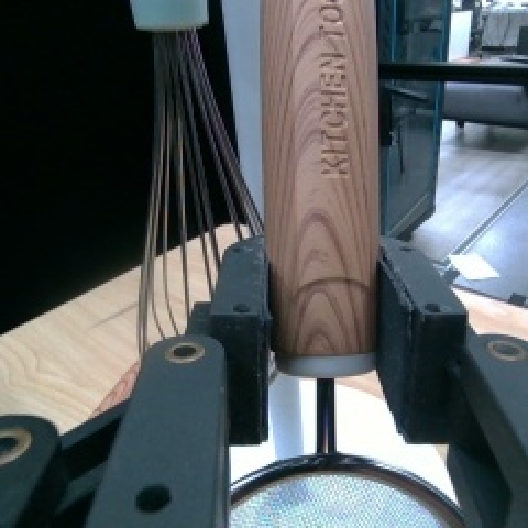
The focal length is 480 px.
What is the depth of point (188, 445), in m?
0.055
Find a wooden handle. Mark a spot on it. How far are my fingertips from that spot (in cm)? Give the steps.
Where the fingertips would meet: pixel (329, 291), depth ≈ 11.2 cm
Wooden handle: pixel (320, 31), depth ≈ 9.0 cm
Ahead = object depth − fingertip depth = 9.0 − 11.2 = -2.2 cm
Right of the fingertips ≈ -0.3 cm
Down from the fingertips ≈ -5.0 cm
Distance = √(ahead² + right² + down²) = √((-2.2)² + (-0.3)² + (-5.0)²) = 5.5 cm
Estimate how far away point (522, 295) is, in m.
1.678
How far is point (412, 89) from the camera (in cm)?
167.3
